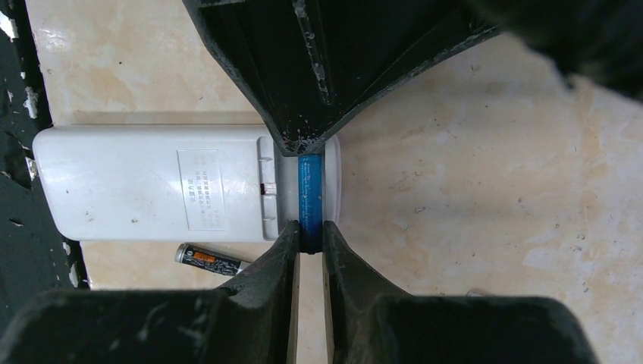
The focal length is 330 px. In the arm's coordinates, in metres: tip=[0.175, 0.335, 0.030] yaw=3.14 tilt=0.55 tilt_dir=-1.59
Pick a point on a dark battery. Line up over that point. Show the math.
Dark battery: pixel (208, 258)
Spot straight below the gripper: (313, 214)
Offset right in the picture ≈ -0.053 m
Offset up in the picture ≈ -0.022 m
Picture right, in the arm's axes = (cos(yaw), sin(yaw)) = (cos(3.14), sin(3.14)) = (-1.000, 0.002)
Picture up, in the arm's axes = (-sin(yaw), cos(yaw)) = (-0.002, -1.000)
Move = offset right × picture right + offset up × picture up = -0.053 × (-1.000, 0.002) + (-0.022) × (-0.002, -1.000) = (0.053, 0.022) m
Target = tip + move = (0.175, 0.335) + (0.053, 0.022) = (0.228, 0.357) m
Length of the move = √(0.053² + 0.022²) = 0.057 m
Already lined up (within 0.02 m)? 0.057 ≥ 0.02, so no
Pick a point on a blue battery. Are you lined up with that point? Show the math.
Blue battery: pixel (310, 199)
Spot straight below the gripper: (313, 214)
Offset right in the picture ≈ 0.000 m
Offset up in the picture ≈ 0.016 m
Picture right, in the arm's axes = (cos(yaw), sin(yaw)) = (cos(3.14), sin(3.14)) = (-1.000, 0.002)
Picture up, in the arm's axes = (-sin(yaw), cos(yaw)) = (-0.002, -1.000)
Move = offset right × picture right + offset up × picture up = 0.000 × (-1.000, 0.002) + 0.016 × (-0.002, -1.000) = (0.000, -0.016) m
Target = tip + move = (0.175, 0.335) + (0.000, -0.016) = (0.175, 0.319) m
Length of the move = √(0.000² + (-0.016)²) = 0.016 m
Lined up (within 0.02 m)? 0.016 < 0.02, so yes
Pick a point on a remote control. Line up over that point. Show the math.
Remote control: pixel (152, 182)
Spot straight below the gripper: (313, 214)
Offset right in the picture ≈ -0.069 m
Offset up in the picture ≈ 0.022 m
Picture right, in the arm's axes = (cos(yaw), sin(yaw)) = (cos(3.14), sin(3.14)) = (-1.000, 0.002)
Picture up, in the arm's axes = (-sin(yaw), cos(yaw)) = (-0.002, -1.000)
Move = offset right × picture right + offset up × picture up = -0.069 × (-1.000, 0.002) + 0.022 × (-0.002, -1.000) = (0.069, -0.022) m
Target = tip + move = (0.175, 0.335) + (0.069, -0.022) = (0.244, 0.313) m
Length of the move = √(0.069² + (-0.022)²) = 0.072 m
Already lined up (within 0.02 m)? 0.072 ≥ 0.02, so no
